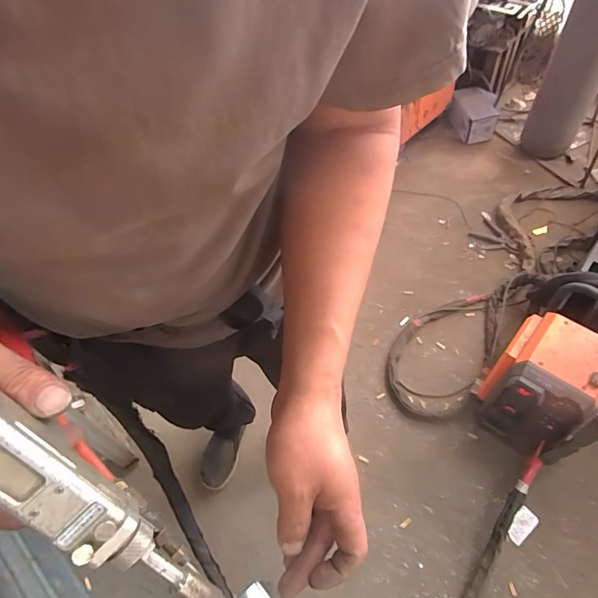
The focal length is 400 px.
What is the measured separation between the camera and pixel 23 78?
0.177 meters

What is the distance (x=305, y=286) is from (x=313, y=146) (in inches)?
4.34

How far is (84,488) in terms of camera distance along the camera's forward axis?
0.221 meters

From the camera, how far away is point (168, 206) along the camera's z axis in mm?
248

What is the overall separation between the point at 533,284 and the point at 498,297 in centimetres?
13.3

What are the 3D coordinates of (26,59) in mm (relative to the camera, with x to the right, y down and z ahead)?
(-106, -93, 173)

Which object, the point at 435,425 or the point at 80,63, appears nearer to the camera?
the point at 80,63

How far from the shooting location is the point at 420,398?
1.298m

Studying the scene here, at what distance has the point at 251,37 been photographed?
20.0cm

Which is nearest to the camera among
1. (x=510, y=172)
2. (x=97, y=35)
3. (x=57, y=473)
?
(x=97, y=35)

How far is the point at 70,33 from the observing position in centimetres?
17.3

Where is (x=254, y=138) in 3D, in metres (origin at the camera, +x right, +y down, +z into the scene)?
(-0.024, -0.091, 0.239)

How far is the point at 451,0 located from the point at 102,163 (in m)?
0.219

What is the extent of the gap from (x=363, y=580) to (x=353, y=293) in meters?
1.059

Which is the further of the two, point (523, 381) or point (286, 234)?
point (523, 381)

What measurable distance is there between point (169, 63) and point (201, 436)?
47.48 inches

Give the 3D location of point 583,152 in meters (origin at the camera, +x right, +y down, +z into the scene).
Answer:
(1.486, -0.756, 2.056)

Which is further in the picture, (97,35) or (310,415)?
(310,415)

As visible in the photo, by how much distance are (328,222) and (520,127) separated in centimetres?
226.4

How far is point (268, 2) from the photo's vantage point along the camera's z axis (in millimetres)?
193

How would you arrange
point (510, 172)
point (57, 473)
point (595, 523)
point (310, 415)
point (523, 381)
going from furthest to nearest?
point (510, 172)
point (595, 523)
point (523, 381)
point (310, 415)
point (57, 473)

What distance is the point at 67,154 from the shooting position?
0.206 metres

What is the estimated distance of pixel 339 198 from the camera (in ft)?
1.064
